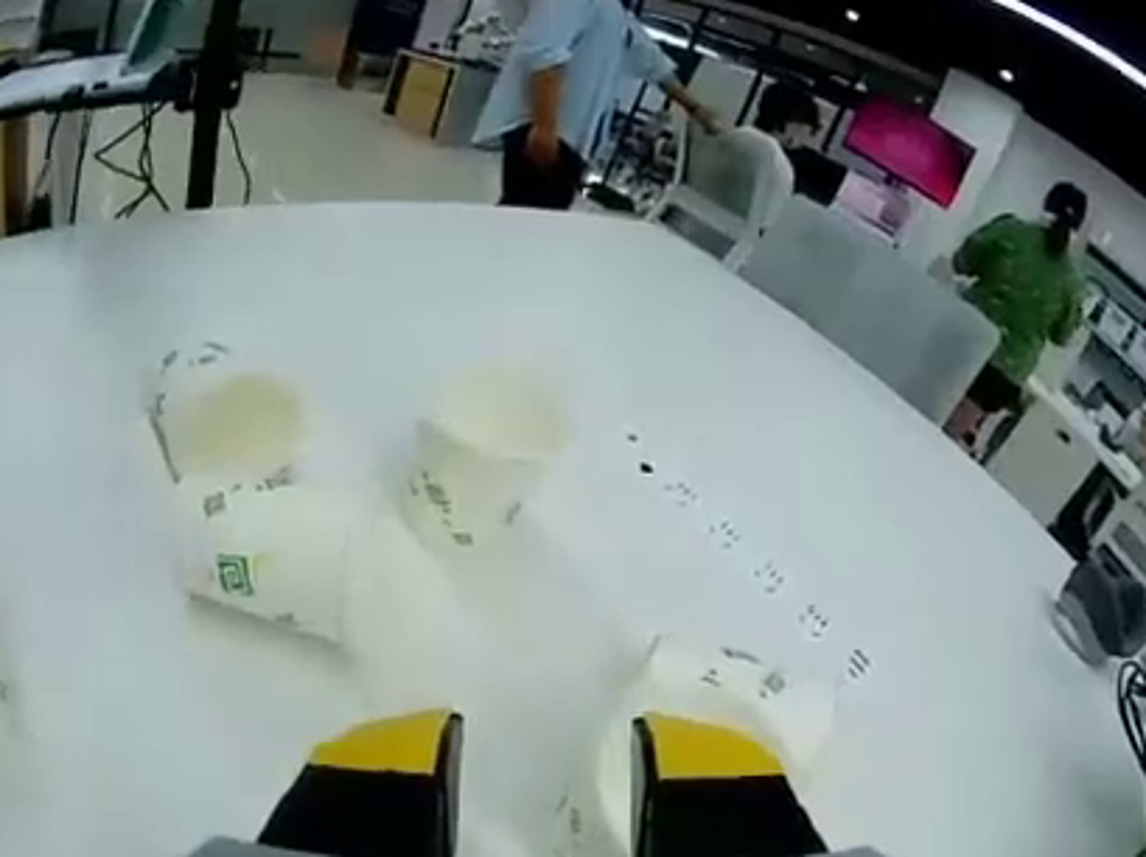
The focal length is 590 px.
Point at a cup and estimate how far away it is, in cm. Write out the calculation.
Position in the image: (491, 438)
Opposite edges: (427, 421), (530, 493)
Size in the image = √((530 - 427)² + (493 - 421)²) = 126 px
Real size ≈ 5.7 cm
Depth = focal length × real size / size in the image = 590 × 5.7 / 126 = 26.7 cm
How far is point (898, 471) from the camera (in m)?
0.584
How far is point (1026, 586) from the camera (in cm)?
49.0
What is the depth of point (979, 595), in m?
0.442
